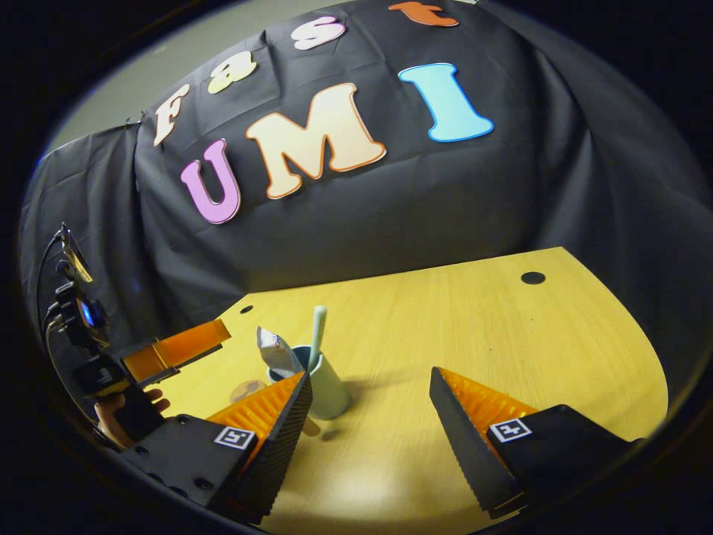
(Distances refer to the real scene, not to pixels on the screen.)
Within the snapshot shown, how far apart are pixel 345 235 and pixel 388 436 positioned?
57.9 centimetres

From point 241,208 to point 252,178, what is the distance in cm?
12.4

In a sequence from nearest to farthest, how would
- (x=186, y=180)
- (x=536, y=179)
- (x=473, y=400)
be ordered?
(x=473, y=400), (x=536, y=179), (x=186, y=180)

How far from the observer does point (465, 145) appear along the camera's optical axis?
19.46 inches

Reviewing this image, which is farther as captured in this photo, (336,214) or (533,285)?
(336,214)

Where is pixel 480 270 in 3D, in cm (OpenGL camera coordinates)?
(27.1, -0.5, -47.3)

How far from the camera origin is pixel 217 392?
32.4 centimetres

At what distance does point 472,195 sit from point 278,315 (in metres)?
0.614

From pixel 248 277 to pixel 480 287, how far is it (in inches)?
30.36

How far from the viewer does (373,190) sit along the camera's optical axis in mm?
609

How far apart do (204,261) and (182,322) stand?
44.0 cm

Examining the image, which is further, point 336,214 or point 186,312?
point 186,312

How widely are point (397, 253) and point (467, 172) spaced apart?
0.319 metres

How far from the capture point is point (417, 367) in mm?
280

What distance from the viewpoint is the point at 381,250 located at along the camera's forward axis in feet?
2.183

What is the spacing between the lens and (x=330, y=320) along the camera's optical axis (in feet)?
1.576

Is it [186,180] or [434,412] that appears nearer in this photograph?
[434,412]

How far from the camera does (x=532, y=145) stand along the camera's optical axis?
16.91 inches

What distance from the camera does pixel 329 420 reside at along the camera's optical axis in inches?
9.17

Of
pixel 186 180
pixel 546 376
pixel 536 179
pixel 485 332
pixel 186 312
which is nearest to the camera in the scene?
pixel 546 376

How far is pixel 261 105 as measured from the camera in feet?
1.890

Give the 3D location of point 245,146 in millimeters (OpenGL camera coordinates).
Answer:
(-378, 460, -641)

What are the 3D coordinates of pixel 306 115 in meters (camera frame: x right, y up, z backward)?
(-0.158, 0.517, -0.568)
